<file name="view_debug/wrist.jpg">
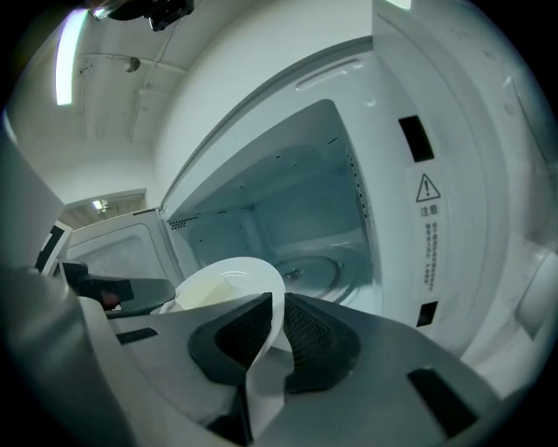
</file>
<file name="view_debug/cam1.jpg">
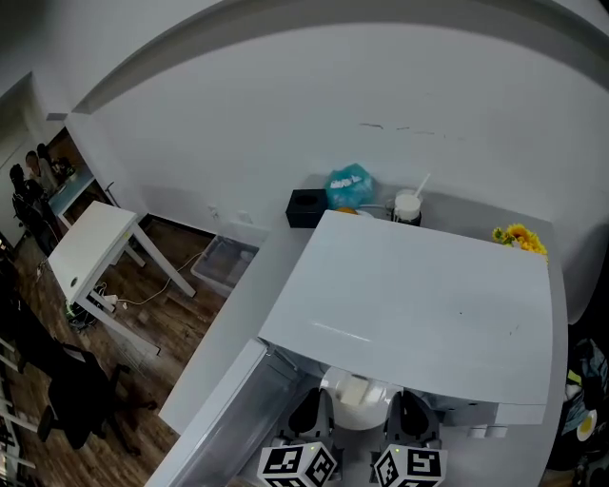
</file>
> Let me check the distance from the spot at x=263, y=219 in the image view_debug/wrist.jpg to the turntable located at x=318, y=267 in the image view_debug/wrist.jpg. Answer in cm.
22.8cm
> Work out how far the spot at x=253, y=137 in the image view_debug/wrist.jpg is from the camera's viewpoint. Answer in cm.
7.4cm
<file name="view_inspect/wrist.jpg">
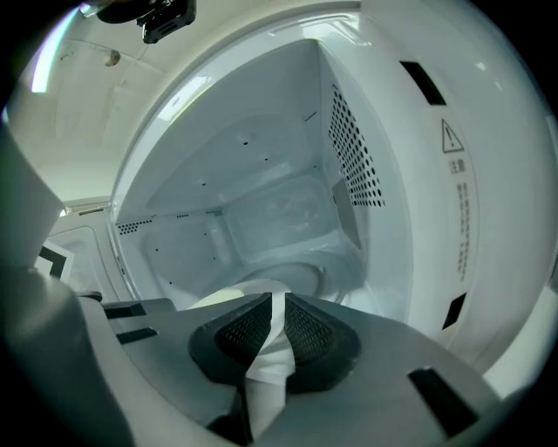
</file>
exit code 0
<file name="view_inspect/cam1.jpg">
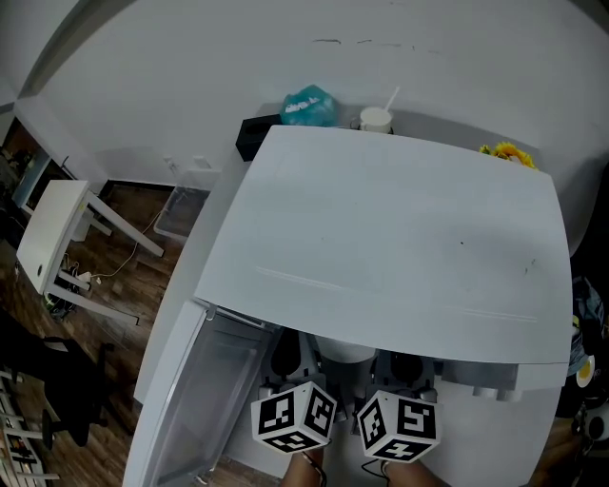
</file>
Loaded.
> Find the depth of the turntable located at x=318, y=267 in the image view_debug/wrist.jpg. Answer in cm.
25.0cm
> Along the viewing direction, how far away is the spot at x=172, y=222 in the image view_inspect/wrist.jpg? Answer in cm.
21.5cm
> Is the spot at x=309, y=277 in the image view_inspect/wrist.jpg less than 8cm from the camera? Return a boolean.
False
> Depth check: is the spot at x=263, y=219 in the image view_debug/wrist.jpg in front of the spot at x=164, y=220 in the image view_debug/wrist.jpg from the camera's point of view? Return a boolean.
False
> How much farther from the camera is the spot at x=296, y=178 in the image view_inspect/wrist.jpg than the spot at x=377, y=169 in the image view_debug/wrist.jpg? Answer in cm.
23.1cm
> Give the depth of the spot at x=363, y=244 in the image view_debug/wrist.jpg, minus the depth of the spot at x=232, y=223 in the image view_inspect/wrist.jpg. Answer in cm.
-8.8cm
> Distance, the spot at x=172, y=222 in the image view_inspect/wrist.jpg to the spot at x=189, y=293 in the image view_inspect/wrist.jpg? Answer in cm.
14.3cm
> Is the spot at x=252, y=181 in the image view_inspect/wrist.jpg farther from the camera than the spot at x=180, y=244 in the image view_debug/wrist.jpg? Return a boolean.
True
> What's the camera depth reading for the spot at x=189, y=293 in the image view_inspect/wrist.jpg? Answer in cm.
21.0cm
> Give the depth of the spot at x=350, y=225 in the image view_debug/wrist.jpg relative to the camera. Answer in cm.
29.6cm
